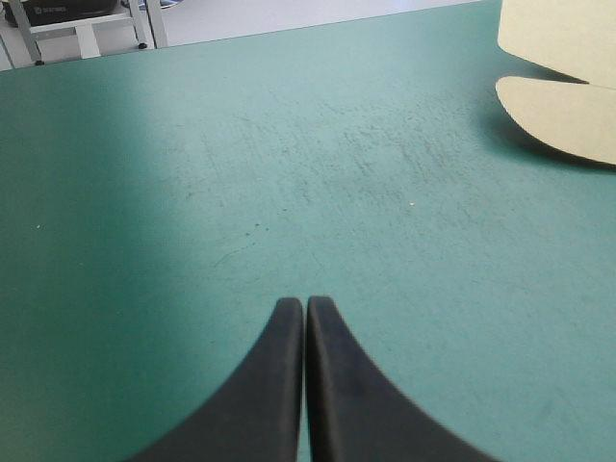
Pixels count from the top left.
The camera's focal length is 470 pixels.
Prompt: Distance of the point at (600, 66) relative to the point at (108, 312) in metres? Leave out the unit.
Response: 0.506

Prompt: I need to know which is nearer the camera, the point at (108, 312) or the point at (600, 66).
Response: point at (108, 312)

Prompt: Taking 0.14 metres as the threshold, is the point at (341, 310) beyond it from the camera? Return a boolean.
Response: True

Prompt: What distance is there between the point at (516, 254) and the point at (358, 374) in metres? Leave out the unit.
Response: 0.330

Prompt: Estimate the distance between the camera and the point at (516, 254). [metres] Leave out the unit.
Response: 0.372

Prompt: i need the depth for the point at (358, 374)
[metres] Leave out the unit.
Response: 0.081

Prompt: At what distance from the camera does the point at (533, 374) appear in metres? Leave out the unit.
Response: 0.293

